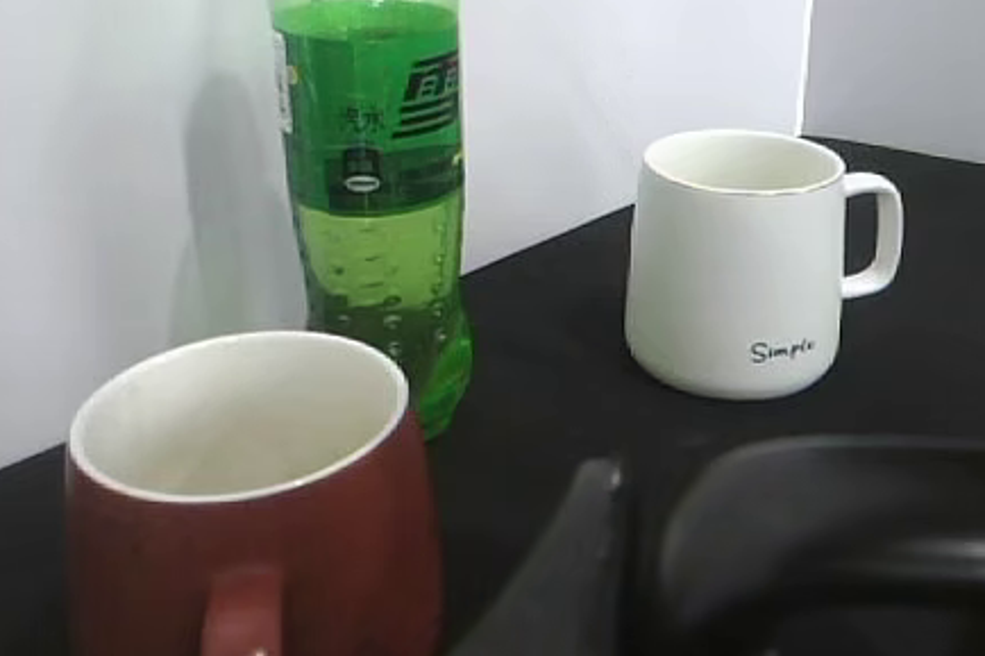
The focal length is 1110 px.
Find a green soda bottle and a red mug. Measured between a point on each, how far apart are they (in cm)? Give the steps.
Green soda bottle: at (373, 80), depth ≈ 35.9 cm
Red mug: at (253, 554), depth ≈ 24.7 cm
Offset across the image ≈ 12.1 cm
Depth offset = 35.9 - 24.7 = 11.2 cm
Distance = √(offset across the image² + depth offset²) = √(12.1² + 11.2²) = 16.5 cm
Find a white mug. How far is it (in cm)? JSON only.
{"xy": [741, 259], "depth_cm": 44.2}
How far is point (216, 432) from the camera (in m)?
0.311
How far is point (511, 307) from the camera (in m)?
0.538
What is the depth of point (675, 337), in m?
0.460
